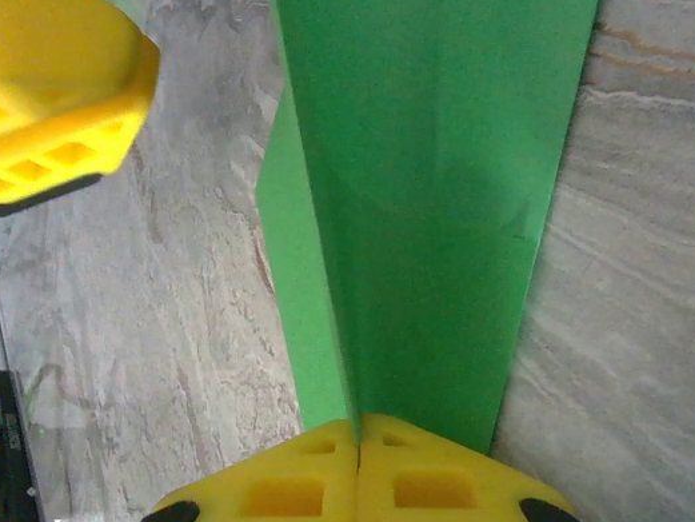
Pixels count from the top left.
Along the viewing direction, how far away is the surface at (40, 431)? 315 millimetres, roughly.
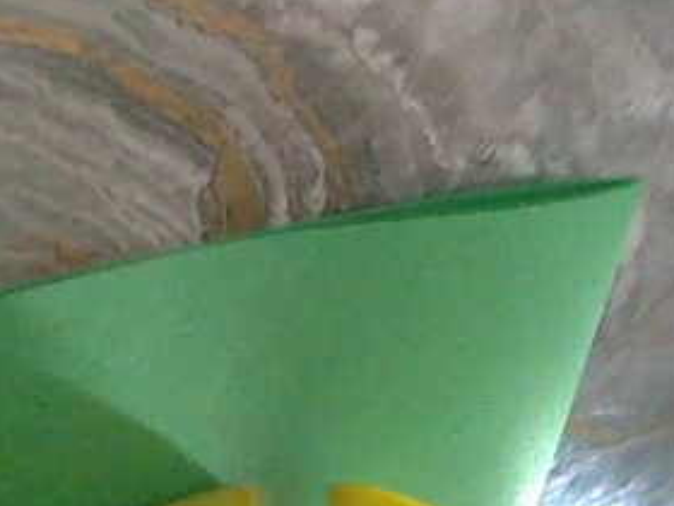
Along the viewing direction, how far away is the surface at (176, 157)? 71 millimetres, roughly.
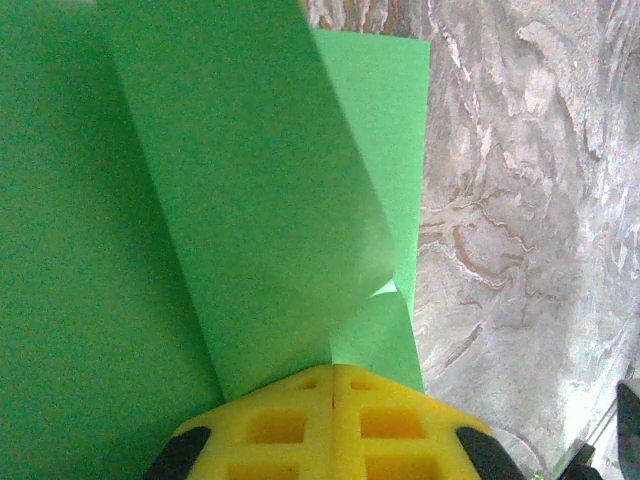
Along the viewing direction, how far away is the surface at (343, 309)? 89 millimetres, roughly.
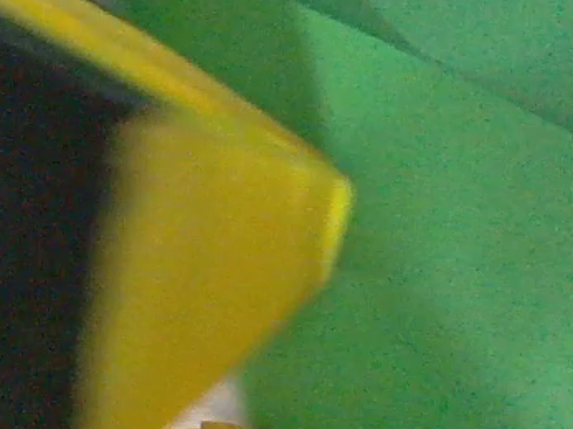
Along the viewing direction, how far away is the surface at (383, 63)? 76 millimetres, roughly.
